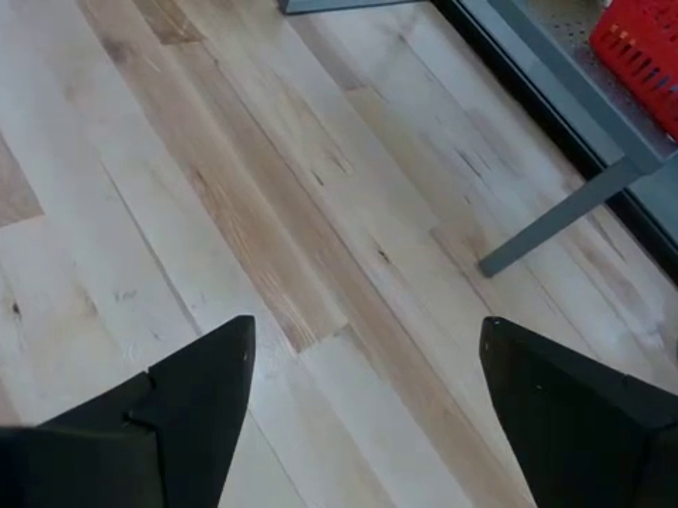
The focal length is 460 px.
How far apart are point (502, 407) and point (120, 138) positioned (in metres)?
0.297

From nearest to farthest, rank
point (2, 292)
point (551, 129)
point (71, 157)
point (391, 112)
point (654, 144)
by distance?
point (2, 292) → point (654, 144) → point (71, 157) → point (391, 112) → point (551, 129)

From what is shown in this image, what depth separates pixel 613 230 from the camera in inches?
19.02

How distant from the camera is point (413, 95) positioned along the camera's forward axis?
45.7cm

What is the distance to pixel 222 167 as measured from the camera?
32.6 centimetres

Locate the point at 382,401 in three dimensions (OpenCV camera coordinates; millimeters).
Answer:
(27, 93, 290)

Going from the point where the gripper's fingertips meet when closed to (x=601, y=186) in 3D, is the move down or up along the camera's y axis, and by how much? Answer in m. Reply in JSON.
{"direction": "up", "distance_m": 0.060}

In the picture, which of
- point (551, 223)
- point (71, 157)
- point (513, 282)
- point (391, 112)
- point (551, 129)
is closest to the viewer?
point (71, 157)

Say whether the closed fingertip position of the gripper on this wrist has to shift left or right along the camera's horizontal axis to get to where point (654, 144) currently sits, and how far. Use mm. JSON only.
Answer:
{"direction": "right", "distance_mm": 168}

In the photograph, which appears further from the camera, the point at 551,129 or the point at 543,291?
the point at 551,129

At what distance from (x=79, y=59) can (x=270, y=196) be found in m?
0.167

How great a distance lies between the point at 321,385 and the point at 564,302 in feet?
0.795

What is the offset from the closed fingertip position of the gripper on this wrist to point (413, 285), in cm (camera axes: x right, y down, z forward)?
(4.8, 0.5, 23.5)

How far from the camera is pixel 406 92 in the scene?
45.4 cm

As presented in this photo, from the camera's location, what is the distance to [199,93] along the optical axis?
350mm

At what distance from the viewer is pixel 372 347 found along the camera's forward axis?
0.305 meters

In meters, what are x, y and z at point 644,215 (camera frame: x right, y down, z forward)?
(0.327, -0.042, 0.497)

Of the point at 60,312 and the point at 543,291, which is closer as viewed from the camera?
the point at 60,312

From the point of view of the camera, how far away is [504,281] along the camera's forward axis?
0.384 metres

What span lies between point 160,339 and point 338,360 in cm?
10.8

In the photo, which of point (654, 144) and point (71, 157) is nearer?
point (654, 144)

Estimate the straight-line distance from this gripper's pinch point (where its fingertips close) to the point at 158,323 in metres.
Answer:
0.186

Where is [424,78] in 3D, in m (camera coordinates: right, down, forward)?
(0.089, -0.183, 0.480)

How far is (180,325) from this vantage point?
0.861 feet

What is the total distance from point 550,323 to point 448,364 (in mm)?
116

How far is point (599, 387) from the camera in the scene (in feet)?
0.230

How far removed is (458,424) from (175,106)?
299 mm
